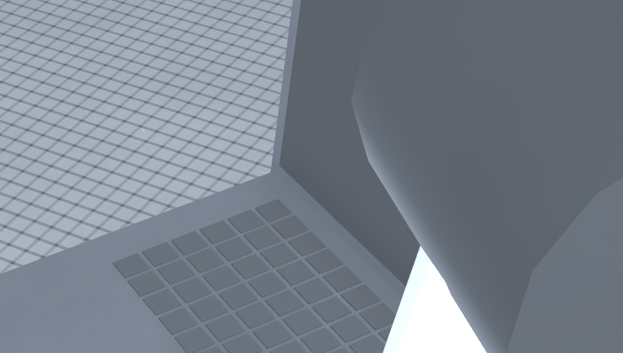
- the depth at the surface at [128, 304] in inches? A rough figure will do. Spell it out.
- thirty-six inches
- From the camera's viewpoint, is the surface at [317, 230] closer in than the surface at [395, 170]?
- nope
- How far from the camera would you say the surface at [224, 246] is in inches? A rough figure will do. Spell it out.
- thirty-seven inches
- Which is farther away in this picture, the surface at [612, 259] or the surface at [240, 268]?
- the surface at [240, 268]
